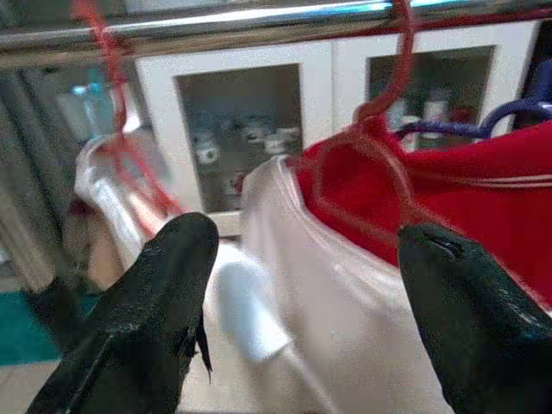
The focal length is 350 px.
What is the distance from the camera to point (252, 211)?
0.30 meters

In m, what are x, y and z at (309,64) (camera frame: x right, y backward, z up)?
(0.057, -0.662, 0.276)

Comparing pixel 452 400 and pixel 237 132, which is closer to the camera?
pixel 452 400

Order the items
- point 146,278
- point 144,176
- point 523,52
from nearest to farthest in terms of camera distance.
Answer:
1. point 146,278
2. point 144,176
3. point 523,52

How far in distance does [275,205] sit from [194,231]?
0.18 m

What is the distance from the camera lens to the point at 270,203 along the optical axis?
0.893 feet

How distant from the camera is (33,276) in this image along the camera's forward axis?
242 mm

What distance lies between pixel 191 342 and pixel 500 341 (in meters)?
0.06

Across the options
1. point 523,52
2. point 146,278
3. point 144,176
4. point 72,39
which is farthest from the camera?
point 523,52

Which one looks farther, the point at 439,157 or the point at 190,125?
the point at 190,125

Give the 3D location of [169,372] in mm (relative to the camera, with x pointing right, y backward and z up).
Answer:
(-21, -68, -32)

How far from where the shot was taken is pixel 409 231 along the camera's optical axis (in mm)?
91

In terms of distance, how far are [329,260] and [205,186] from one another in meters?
0.65

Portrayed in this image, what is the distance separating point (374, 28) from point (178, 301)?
156 millimetres

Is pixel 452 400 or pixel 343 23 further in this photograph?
pixel 343 23

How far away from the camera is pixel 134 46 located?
0.536ft

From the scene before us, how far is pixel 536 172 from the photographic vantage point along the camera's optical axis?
20.5cm

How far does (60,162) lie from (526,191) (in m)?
1.06

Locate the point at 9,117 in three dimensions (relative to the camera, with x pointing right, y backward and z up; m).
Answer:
(-0.691, -0.890, 0.236)

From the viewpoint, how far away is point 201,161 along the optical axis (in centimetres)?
81.4

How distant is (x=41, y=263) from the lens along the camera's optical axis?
248 mm

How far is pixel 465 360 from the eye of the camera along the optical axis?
0.07 meters

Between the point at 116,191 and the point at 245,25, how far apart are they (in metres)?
0.15
